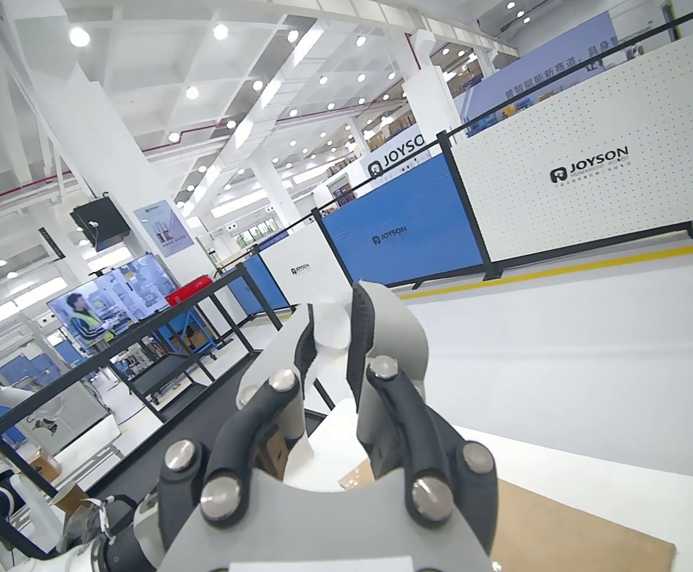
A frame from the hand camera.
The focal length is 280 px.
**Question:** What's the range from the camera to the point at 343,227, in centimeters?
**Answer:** 292 cm

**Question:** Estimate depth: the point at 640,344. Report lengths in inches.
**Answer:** 46 in

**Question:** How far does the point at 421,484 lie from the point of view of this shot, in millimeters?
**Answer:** 58 mm

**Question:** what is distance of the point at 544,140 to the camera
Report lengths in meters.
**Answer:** 1.74 m

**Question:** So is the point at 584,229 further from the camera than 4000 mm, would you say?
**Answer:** Nope

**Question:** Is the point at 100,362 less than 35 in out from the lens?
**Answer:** Yep

